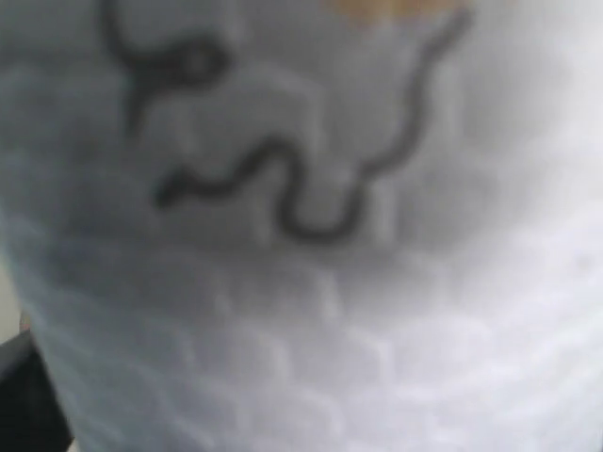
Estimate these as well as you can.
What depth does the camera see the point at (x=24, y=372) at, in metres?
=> 0.08 metres
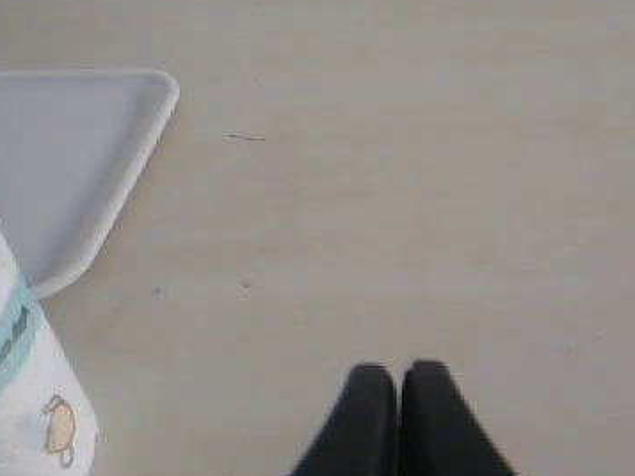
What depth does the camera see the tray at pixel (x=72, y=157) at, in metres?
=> 0.48 metres
